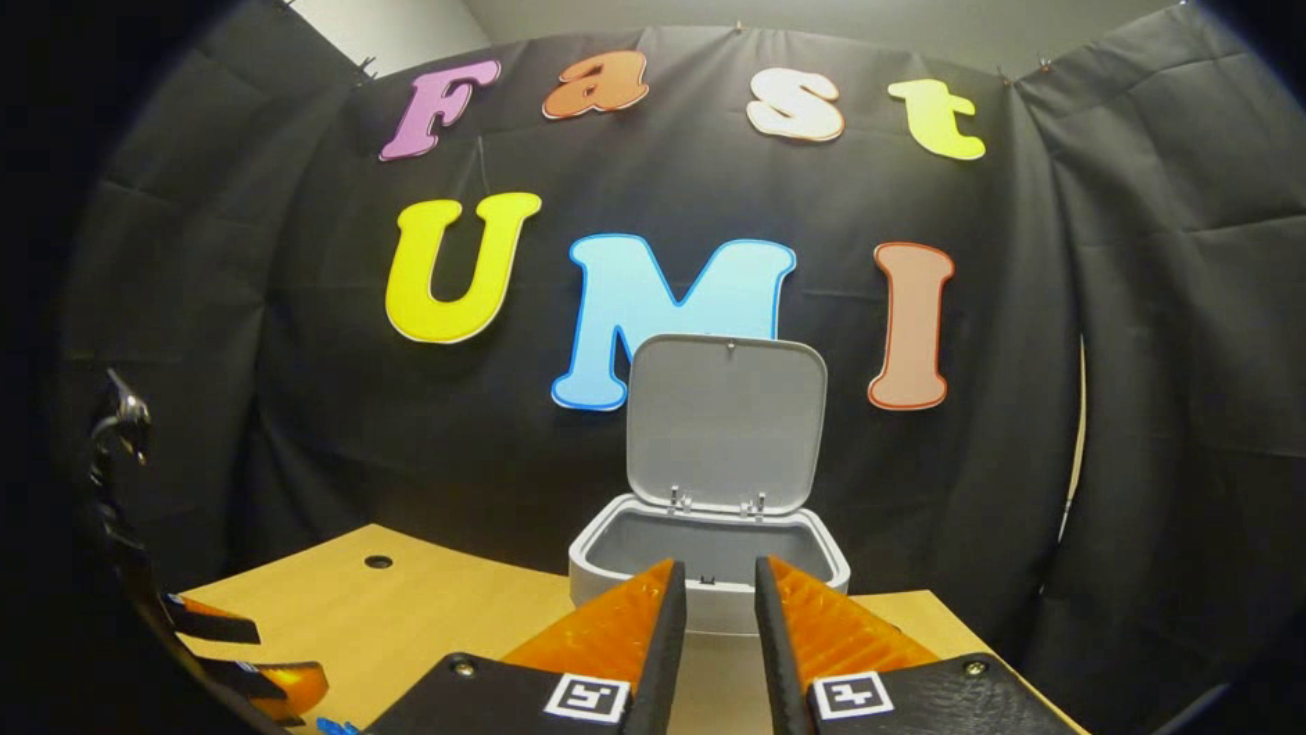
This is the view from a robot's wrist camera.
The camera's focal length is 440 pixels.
How wide is the lid from the gripper's point of view?
I'd say 19.0 centimeters.
Give me the depth of the lid.
Somewhere near 41.8 centimeters.
